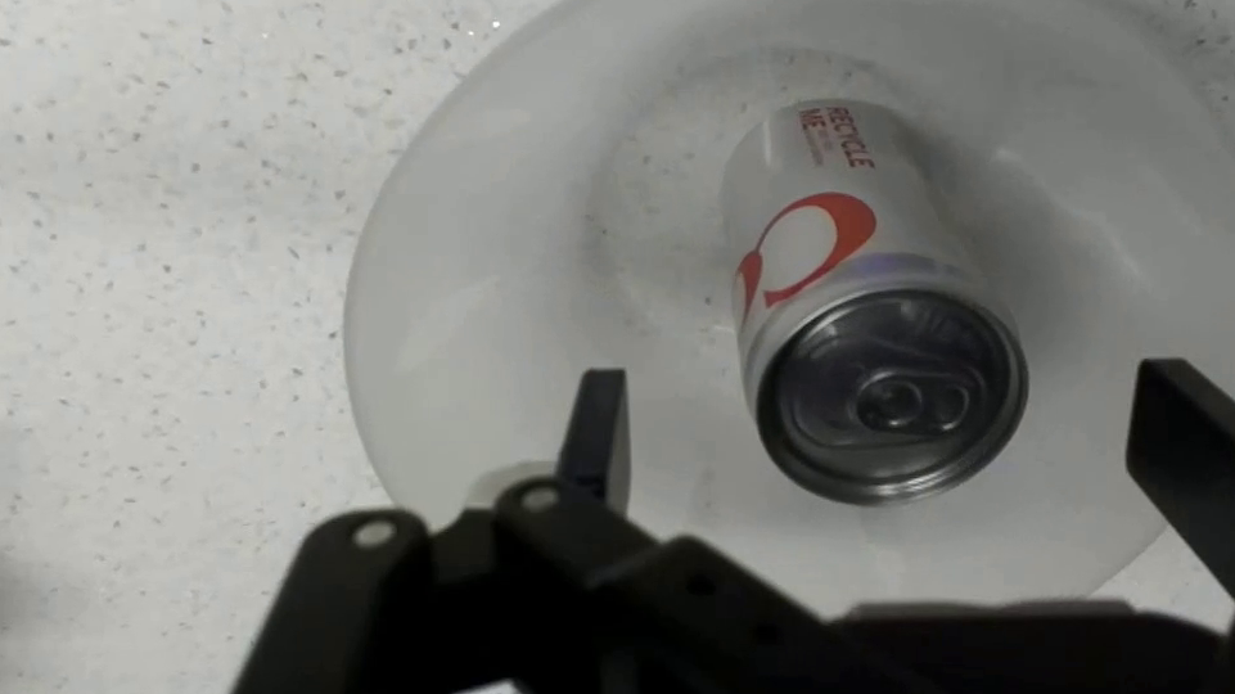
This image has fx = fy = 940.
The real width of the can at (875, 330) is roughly 4.8 centimetres.
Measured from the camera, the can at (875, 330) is 17.8 centimetres away.
